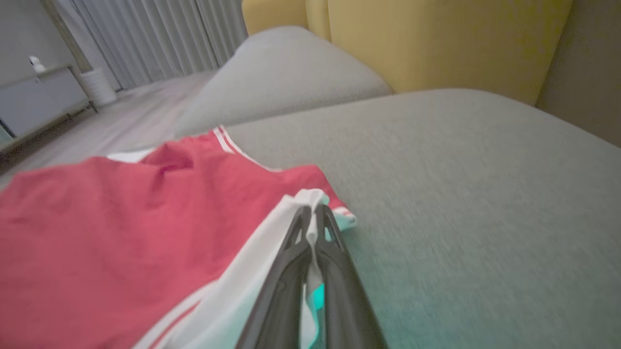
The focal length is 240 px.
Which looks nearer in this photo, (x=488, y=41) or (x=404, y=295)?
(x=404, y=295)

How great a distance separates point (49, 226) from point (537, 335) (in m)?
0.343

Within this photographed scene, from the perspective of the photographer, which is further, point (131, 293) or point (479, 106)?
point (479, 106)

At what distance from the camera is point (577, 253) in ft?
0.458

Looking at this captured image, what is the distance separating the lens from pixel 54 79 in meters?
1.985

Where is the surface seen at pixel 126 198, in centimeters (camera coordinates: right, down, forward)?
(-16.1, 0.4, 20.7)

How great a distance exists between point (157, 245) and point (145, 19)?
400.3cm

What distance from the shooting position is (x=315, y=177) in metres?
0.180

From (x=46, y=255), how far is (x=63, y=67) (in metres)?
3.105

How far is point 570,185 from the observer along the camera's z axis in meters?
0.180

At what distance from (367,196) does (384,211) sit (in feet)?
0.071

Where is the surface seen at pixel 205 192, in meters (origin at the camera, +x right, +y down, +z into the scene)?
(-0.080, -0.001, 0.181)

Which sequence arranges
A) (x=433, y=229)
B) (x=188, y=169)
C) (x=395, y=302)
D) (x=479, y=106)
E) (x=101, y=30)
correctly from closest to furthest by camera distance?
(x=395, y=302) → (x=433, y=229) → (x=188, y=169) → (x=479, y=106) → (x=101, y=30)

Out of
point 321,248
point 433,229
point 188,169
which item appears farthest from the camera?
point 188,169

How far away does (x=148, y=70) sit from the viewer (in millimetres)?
3211

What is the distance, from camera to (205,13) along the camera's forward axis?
292.2 cm

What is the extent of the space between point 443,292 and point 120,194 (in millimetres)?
263

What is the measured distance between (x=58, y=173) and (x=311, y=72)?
1.874 feet

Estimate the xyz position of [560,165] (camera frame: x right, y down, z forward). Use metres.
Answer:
(0.216, -0.025, 0.199)

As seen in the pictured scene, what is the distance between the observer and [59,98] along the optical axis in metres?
2.030

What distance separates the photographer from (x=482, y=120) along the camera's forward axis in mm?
274

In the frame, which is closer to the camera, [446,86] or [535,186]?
[535,186]

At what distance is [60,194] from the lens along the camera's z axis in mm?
210
